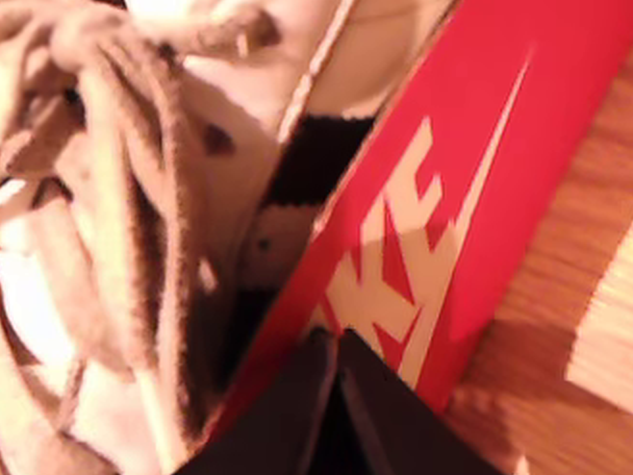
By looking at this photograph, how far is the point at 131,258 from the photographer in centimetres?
10.9

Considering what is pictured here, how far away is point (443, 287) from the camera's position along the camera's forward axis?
165 millimetres

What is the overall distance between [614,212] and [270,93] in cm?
11.2

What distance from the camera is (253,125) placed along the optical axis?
0.381 feet

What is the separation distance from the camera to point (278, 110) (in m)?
0.116

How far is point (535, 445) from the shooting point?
187mm

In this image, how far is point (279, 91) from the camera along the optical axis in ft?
0.378

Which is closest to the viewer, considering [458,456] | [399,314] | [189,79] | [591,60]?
[458,456]

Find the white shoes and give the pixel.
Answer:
(77,87)

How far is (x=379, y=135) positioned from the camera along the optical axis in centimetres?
12.1

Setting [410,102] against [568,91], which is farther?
[568,91]

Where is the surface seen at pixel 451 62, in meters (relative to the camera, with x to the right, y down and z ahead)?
(0.021, -0.027, 0.131)

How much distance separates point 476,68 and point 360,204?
34mm

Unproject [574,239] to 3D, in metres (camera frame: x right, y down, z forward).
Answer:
(0.058, 0.000, 0.199)

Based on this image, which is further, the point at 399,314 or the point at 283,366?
the point at 399,314

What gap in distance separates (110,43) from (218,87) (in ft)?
0.049

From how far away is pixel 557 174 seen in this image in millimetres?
199

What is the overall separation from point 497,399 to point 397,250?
66 millimetres
